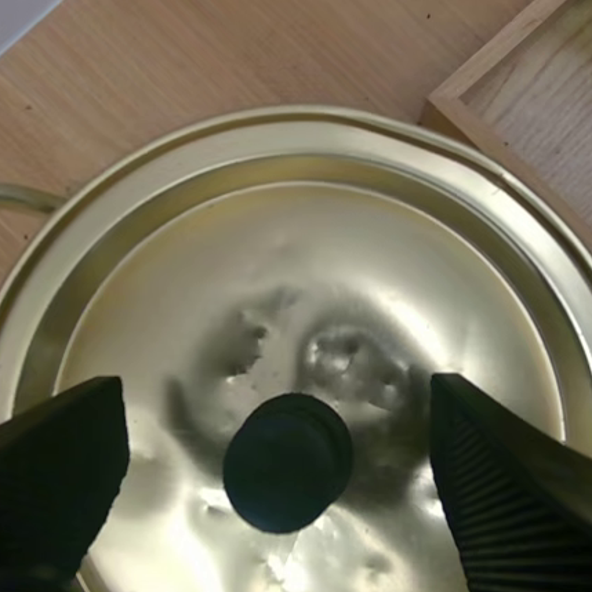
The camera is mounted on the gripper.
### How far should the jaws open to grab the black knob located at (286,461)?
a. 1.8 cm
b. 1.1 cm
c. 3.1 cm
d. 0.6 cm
c. 3.1 cm

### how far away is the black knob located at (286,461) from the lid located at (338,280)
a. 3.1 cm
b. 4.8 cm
b. 4.8 cm

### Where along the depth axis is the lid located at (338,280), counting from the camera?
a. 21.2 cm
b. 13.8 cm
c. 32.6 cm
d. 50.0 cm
b. 13.8 cm

